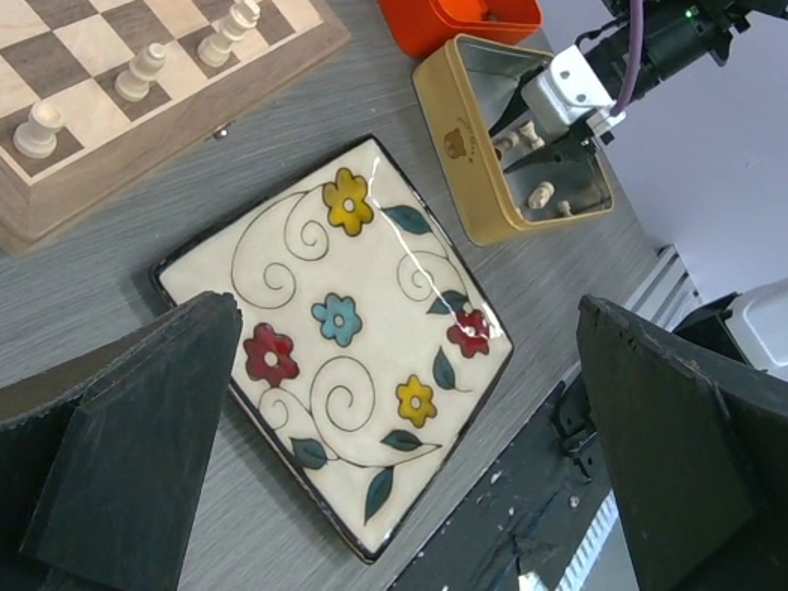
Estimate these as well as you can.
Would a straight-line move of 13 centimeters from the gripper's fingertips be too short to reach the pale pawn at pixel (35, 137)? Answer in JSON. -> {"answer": true}
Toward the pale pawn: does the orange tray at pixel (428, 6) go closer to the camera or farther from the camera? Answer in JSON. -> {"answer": "closer"}
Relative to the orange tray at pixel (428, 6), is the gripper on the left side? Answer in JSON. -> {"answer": true}
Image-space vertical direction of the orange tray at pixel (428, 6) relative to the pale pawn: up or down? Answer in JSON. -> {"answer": "up"}
